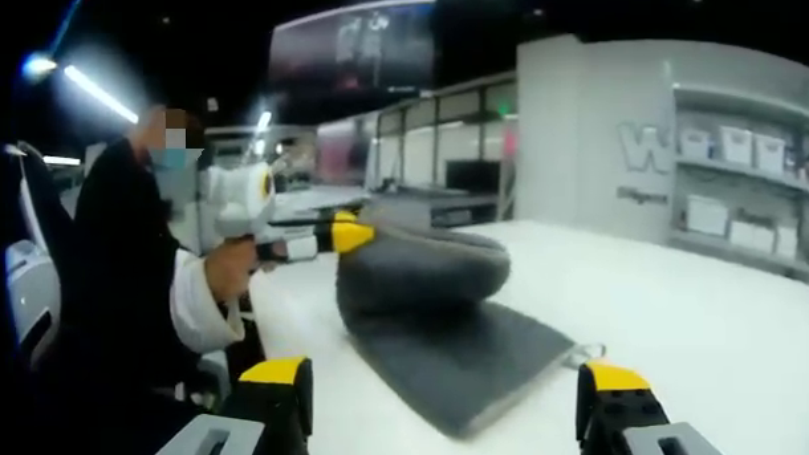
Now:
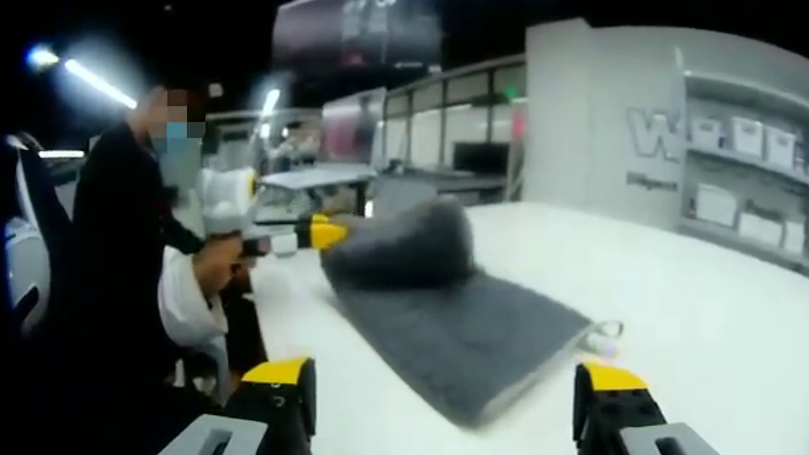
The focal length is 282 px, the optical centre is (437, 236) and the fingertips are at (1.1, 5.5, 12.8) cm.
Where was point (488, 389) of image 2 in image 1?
[474, 404]
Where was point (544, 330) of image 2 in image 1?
[528, 351]
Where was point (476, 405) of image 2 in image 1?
[463, 419]
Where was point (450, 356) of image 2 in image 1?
[440, 375]
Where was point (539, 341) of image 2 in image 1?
[522, 362]
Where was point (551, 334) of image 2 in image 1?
[534, 355]
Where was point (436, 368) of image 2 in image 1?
[428, 383]
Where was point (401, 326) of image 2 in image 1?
[399, 344]
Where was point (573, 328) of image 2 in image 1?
[557, 349]
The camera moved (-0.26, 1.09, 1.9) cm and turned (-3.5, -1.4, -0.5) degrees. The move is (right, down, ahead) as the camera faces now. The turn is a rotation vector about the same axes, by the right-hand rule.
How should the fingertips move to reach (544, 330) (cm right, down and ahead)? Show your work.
In image 1: (528, 351)
Lens distortion: too large to triangulate
Depth by eye ~ 22.9 cm
Right of the camera ~ 9.6 cm
Down from the camera ~ 8.4 cm
Offset = (right, down, depth) - fingertips = (9.6, 8.4, 22.9) - (1.1, 5.5, 12.8) = (8.5, 2.9, 10.1) cm
If I closed now, would that point be between the fingertips? no
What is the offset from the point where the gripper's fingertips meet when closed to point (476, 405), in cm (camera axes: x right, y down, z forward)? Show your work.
In image 1: (463, 419)
Lens distortion: too large to triangulate
Depth by eye ~ 16.7 cm
Right of the camera ~ 2.7 cm
Down from the camera ~ 11.6 cm
Offset = (right, down, depth) - fingertips = (2.7, 11.6, 16.7) - (1.1, 5.5, 12.8) = (1.6, 6.1, 3.9) cm
If I closed now, would that point be between the fingertips? no
